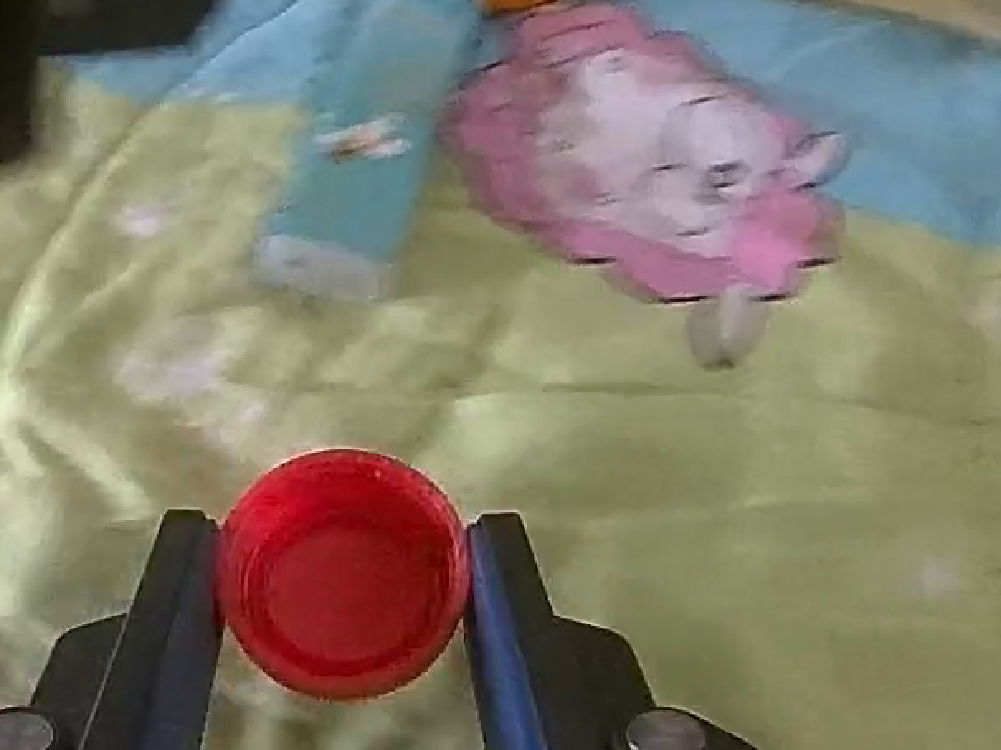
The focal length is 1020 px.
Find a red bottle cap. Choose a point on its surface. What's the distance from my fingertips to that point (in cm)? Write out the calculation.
Where the fingertips would meet: pixel (357, 558), depth ~ 12.9 cm
Red bottle cap: pixel (346, 559), depth ~ 11.8 cm
Ahead = object depth - fingertip depth = 11.8 - 12.9 = -1.1 cm
Right of the fingertips ~ -0.1 cm
Down from the fingertips ~ -0.3 cm
Straight-line distance = sqrt(ahead**2 + right**2 + down**2) = sqrt((-1.1)**2 + (-0.1)**2 + (-0.3)**2) = 1.1 cm
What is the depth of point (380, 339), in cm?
16.1
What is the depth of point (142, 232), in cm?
18.1
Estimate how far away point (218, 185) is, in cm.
18.7
